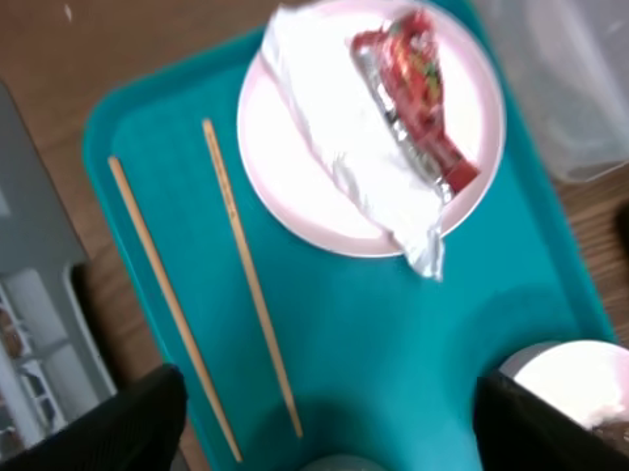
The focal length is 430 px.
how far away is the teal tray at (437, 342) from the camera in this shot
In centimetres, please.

31.7 centimeters

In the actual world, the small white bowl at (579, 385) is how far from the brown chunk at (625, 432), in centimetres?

4.3 centimeters

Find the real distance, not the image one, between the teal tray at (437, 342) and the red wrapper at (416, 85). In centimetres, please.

19.0 centimeters

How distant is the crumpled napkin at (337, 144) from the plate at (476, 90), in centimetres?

10.9 centimeters

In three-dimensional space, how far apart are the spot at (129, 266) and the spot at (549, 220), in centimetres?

31.0 centimeters

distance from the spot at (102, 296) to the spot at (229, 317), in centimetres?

9.8 centimeters

